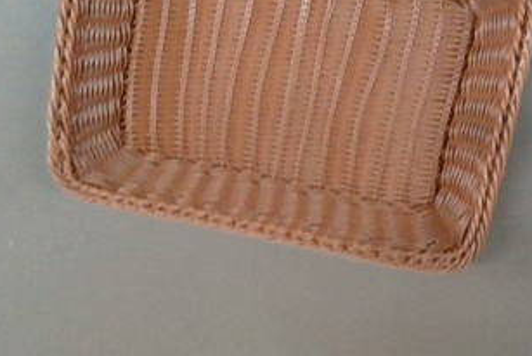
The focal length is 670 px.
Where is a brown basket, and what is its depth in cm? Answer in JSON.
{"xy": [290, 72], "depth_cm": 55.7}
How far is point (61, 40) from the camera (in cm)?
49.8
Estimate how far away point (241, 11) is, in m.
0.547
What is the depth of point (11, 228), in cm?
59.3
